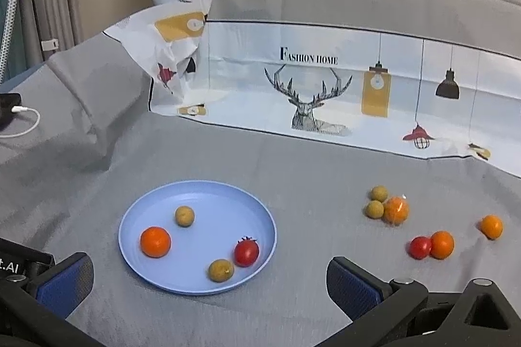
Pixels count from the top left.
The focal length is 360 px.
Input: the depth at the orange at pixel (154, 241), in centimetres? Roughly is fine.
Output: about 42 cm
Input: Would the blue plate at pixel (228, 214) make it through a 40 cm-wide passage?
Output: yes
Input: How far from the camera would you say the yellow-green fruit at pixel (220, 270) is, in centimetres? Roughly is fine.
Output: about 39 cm
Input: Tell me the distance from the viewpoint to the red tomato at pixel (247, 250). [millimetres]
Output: about 411 mm
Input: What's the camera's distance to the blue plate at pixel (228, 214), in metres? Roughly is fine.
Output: about 0.49 m
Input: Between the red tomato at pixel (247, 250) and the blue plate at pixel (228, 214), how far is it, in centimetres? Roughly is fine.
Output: about 9 cm
